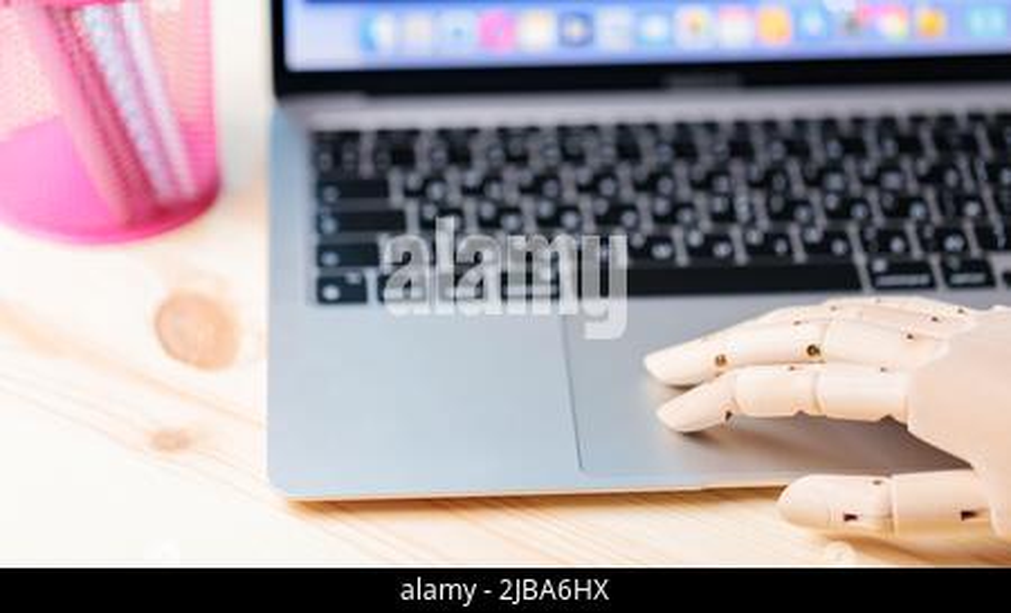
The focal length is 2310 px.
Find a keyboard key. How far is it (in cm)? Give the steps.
Location: (742, 279)
Edge pixels: (627, 281), (859, 277)
Apparent size = √((859 - 627)² + (281 - 277)²) = 232 px
Actual size ≈ 9.1 cm
Depth = focal length · actual size / apparent size = 2310 · 9.1 / 232 = 90.6 cm
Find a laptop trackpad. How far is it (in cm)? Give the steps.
Location: (720, 450)
Edge pixels: (571, 378), (953, 463)
Apparent size = √((953 - 571)² + (463 - 378)²) = 391 px
Actual size ≈ 14.3 cm
Depth = focal length · actual size / apparent size = 2310 · 14.3 / 391 = 84.5 cm
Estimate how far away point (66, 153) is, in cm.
89.6
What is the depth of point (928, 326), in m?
0.825
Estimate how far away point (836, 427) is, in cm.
84.9
